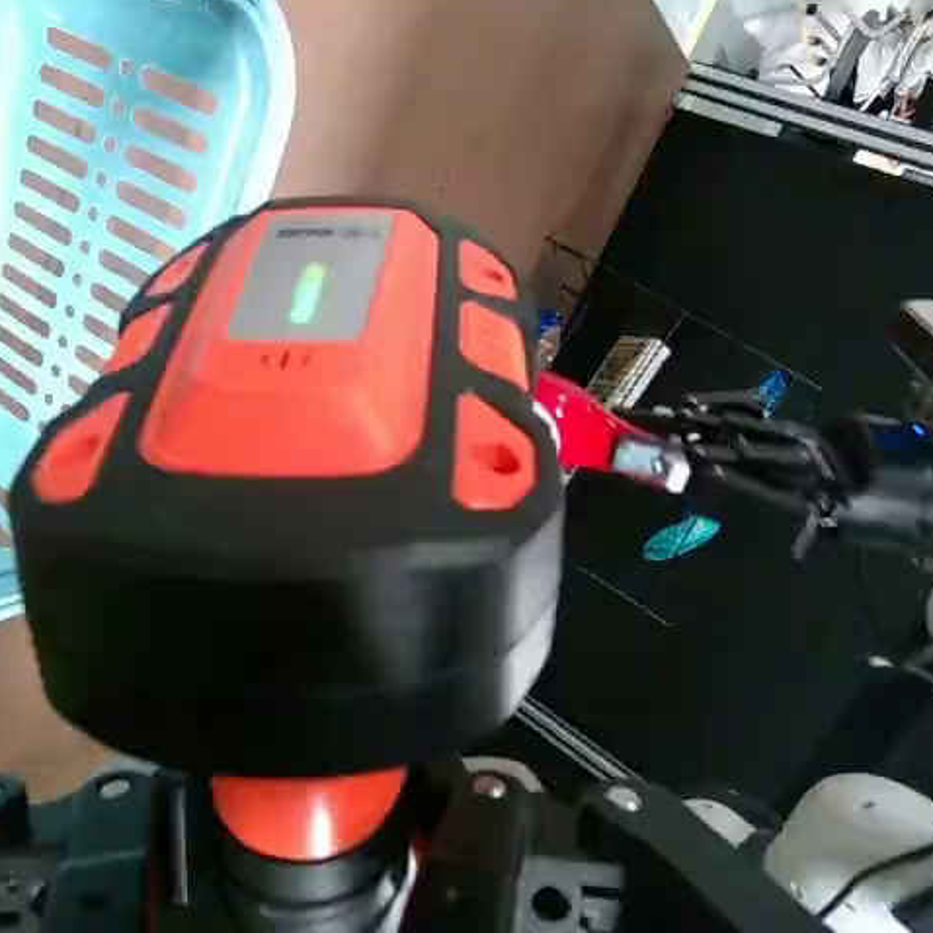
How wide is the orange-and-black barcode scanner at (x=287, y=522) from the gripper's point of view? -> approximately 5.7 cm
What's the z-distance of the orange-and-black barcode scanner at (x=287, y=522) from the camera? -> approximately 7.2 cm
